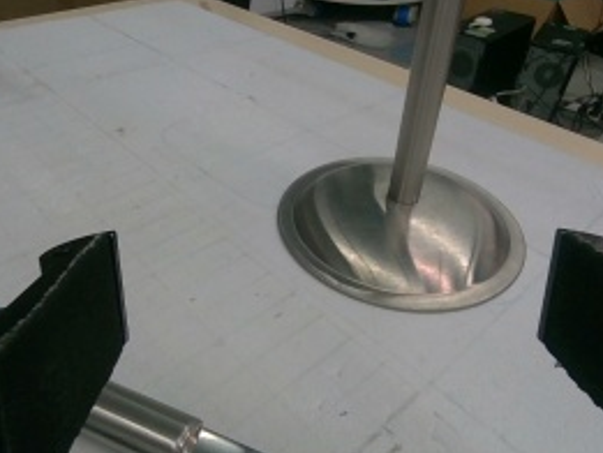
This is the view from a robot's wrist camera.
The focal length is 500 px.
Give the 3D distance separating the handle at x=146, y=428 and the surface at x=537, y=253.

about 23.3 cm

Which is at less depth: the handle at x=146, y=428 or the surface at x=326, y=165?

the handle at x=146, y=428

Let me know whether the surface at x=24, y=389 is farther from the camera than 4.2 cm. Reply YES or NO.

YES

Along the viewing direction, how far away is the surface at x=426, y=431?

about 20.2 cm

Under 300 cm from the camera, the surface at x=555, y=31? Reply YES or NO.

YES

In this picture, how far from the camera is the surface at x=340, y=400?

about 21.0 cm

